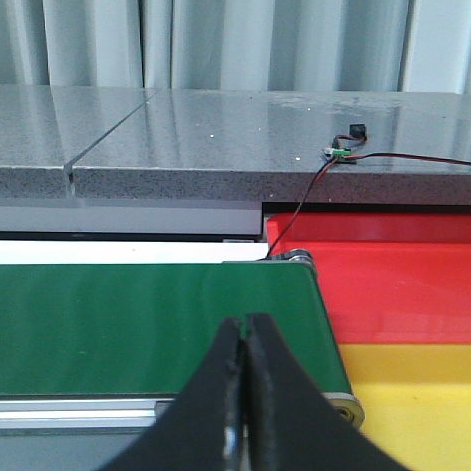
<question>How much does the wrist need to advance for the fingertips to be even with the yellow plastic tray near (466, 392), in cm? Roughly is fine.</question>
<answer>20 centimeters or so.</answer>
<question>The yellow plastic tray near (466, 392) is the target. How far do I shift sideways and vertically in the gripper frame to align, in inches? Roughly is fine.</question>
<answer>It's 6 inches to the right and 7 inches down.</answer>
